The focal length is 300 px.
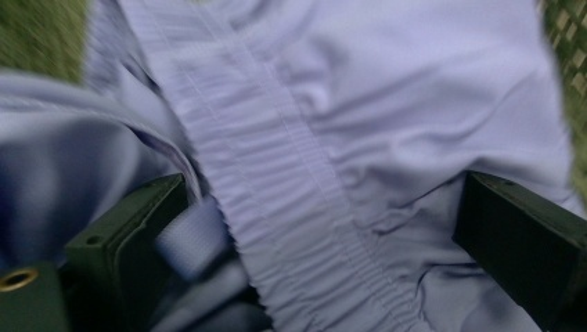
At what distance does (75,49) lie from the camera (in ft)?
0.53

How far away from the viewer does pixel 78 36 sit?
0.16m

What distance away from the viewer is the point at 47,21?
161 mm

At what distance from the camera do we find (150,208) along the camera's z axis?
7.3 centimetres

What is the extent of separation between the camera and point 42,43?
0.15 metres

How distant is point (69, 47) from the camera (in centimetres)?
16.2

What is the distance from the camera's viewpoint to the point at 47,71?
0.485ft

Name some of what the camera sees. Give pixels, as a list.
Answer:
- lavender garment (332, 139)

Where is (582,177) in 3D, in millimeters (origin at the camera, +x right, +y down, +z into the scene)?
(145, 6, 150)

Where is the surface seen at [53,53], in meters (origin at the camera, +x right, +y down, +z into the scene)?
(-0.125, -0.059, 0.155)

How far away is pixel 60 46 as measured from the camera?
160 millimetres
